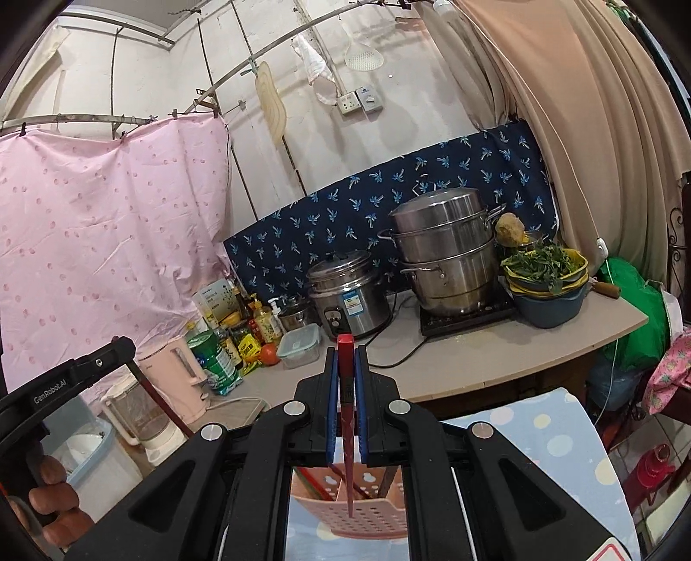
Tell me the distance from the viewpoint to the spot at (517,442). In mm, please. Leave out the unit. 334
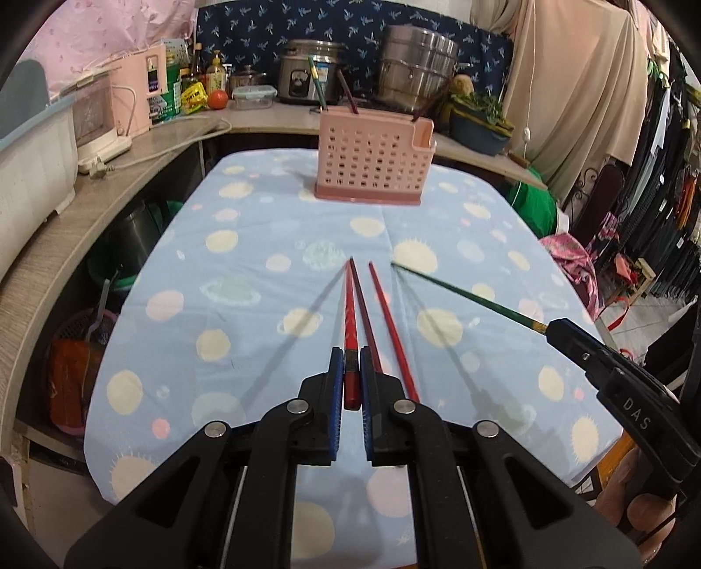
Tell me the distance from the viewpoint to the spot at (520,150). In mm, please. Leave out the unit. 872
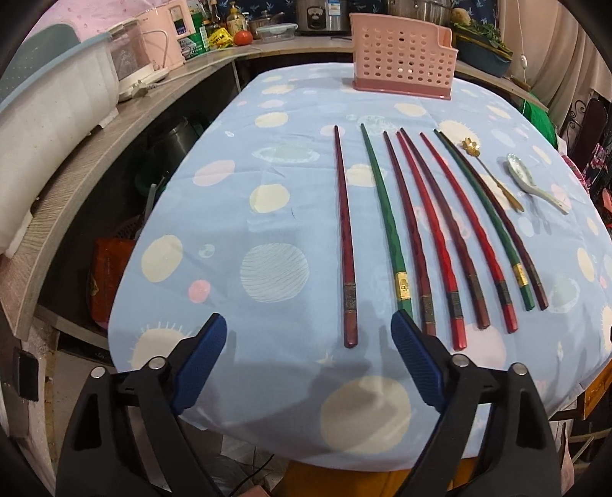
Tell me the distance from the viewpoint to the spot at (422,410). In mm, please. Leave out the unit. 101
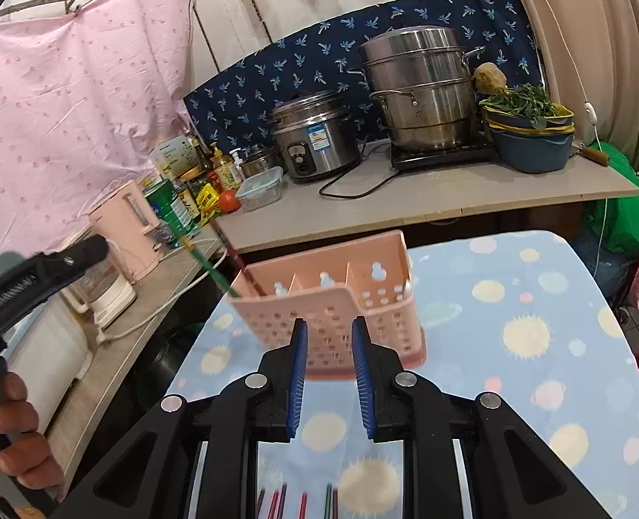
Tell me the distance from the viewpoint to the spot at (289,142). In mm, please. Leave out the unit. 774
